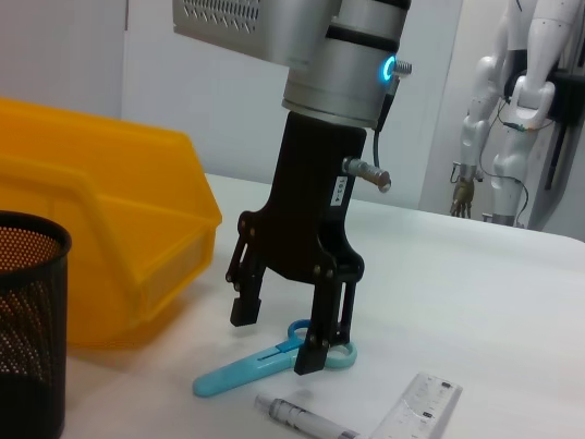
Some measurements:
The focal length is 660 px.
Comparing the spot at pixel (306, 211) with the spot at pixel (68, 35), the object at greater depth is the spot at pixel (68, 35).
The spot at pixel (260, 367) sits 414 mm from the camera.
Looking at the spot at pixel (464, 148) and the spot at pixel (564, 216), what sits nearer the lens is the spot at pixel (564, 216).
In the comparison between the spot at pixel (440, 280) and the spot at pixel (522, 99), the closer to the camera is the spot at pixel (440, 280).
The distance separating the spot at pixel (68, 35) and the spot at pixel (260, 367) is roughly 461 mm.
